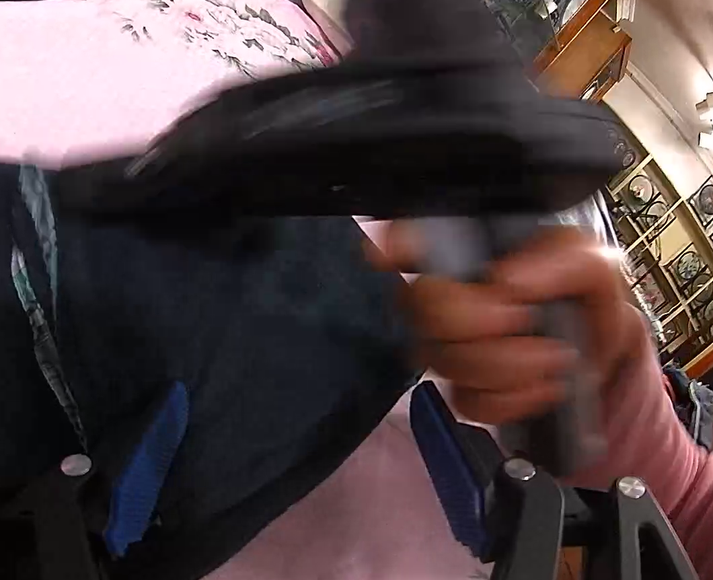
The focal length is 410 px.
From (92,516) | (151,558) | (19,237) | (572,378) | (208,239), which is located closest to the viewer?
(92,516)

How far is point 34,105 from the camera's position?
14.9cm

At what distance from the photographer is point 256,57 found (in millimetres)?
362

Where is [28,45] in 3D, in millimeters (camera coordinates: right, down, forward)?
(-199, -156, 163)

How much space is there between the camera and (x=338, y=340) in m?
0.174

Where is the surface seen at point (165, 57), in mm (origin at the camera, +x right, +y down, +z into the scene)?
(-140, -180, 255)

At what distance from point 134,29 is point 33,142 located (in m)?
0.181

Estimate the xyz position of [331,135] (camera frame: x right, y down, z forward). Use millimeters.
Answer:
(-4, -29, 74)

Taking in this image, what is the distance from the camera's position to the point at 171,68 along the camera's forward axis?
0.252m

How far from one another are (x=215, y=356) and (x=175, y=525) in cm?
5.9

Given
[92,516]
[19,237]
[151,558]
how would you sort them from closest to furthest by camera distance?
1. [92,516]
2. [151,558]
3. [19,237]

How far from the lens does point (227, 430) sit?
11.9 cm

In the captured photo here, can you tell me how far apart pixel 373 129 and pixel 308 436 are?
10.5 cm

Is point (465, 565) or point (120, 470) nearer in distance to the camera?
point (120, 470)

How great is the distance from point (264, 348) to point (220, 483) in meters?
0.054

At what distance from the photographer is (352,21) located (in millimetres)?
100

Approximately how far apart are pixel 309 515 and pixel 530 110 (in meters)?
0.135

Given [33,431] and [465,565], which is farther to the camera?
[465,565]

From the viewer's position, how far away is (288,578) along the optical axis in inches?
4.08

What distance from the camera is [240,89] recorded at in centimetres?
7.3

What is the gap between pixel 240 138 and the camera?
7.2cm

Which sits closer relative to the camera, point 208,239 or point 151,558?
point 151,558

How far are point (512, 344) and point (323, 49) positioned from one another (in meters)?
0.558
